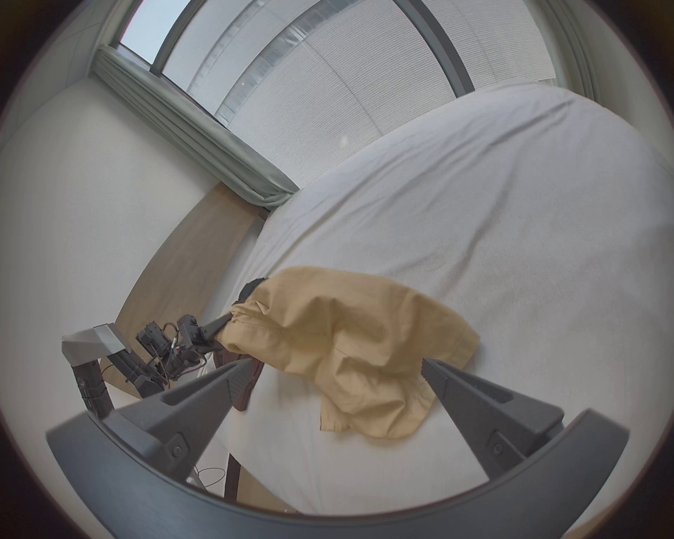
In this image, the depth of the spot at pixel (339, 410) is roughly 23.2 cm.
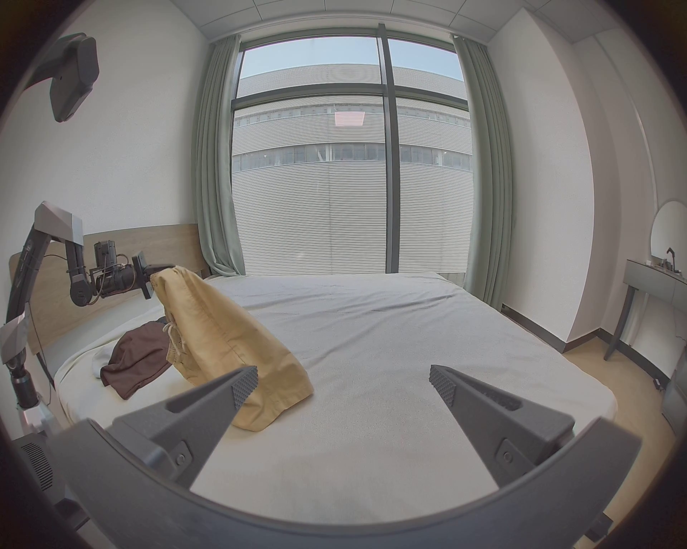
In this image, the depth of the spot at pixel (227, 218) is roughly 132.4 cm.
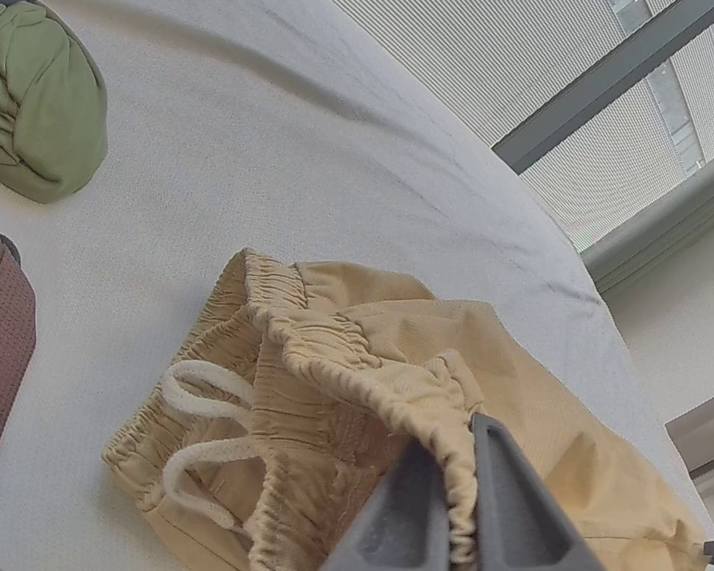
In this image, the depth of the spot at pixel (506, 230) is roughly 74.2 cm.
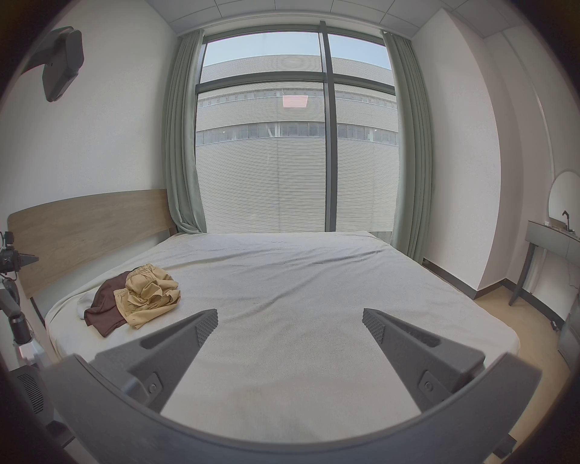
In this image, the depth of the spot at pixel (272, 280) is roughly 68.0 cm.
